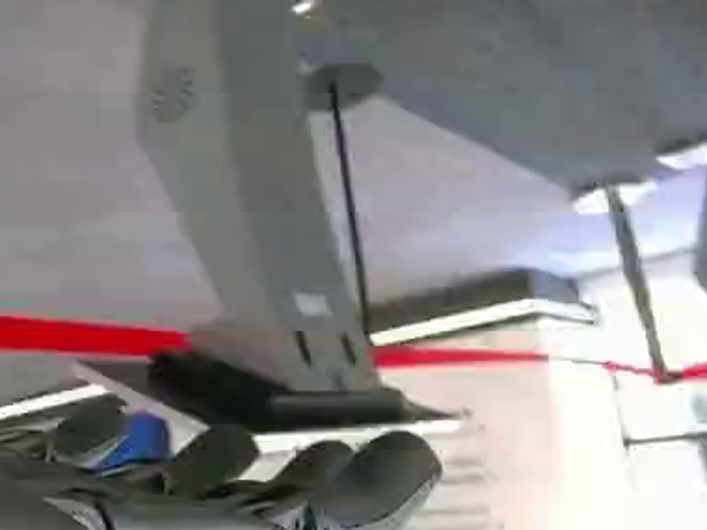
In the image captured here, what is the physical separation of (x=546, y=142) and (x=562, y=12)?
1.067m

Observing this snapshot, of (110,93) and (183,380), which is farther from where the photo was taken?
(110,93)

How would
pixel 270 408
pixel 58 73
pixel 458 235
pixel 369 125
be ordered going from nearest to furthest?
pixel 270 408 < pixel 58 73 < pixel 369 125 < pixel 458 235

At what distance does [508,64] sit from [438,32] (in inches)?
14.38

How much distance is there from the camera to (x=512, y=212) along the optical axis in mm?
4317

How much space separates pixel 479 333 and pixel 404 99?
319.1cm

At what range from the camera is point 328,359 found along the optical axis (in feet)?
3.611

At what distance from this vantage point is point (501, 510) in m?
5.342

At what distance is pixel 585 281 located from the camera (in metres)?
5.953

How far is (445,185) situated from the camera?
368.9cm

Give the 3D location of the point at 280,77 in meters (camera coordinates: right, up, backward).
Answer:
(-0.116, 0.290, -1.250)

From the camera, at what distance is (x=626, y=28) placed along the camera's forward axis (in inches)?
97.44

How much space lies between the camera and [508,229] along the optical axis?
182.68 inches

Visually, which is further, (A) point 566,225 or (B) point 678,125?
(A) point 566,225

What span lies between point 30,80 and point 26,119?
240 mm

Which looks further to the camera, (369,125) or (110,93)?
(369,125)

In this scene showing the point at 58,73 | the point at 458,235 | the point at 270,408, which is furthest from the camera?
the point at 458,235

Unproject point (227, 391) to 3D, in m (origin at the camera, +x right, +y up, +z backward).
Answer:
(-0.162, -0.162, -1.020)

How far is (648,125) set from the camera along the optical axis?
10.991 ft

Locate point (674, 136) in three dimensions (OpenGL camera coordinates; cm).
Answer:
(125.6, 51.4, -354.2)

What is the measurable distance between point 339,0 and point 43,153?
3.700 feet

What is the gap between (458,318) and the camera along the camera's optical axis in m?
5.632

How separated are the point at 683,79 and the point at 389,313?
3221 mm
